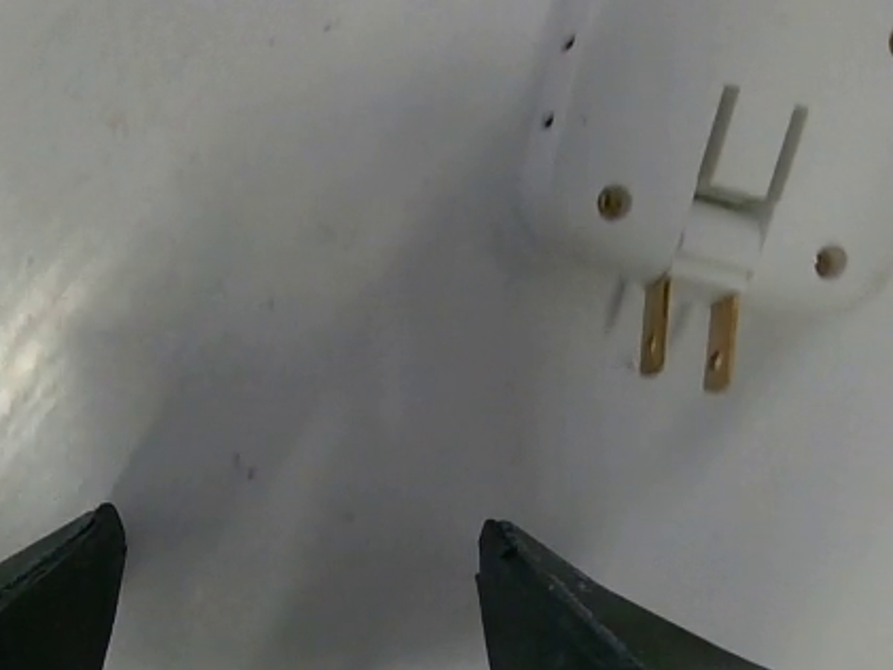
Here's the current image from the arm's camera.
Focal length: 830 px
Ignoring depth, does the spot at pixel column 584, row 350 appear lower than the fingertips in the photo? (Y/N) N
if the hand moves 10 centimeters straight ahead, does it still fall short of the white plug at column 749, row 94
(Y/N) N
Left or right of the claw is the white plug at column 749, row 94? Right
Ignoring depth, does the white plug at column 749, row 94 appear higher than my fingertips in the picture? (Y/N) Y
